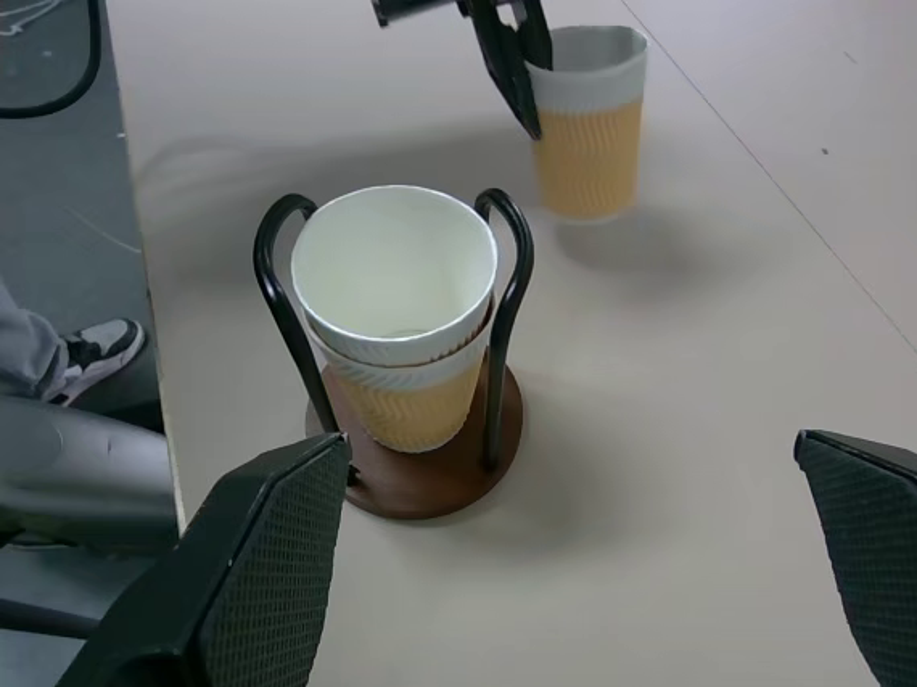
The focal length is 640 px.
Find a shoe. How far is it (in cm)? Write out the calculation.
Location: (102, 349)
Endpoints: (75, 333), (105, 378)
Span in the image = √((105 − 75)² + (378 − 333)²) = 54 px
Real span ≈ 9.5 cm
Distance = focal length × real span / span in the image = 640 × 9.5 / 54 = 112.6 cm
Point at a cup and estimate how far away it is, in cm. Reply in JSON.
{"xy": [588, 97], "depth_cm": 30.6}
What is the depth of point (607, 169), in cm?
33.9
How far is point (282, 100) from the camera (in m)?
0.443
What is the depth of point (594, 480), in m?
0.307
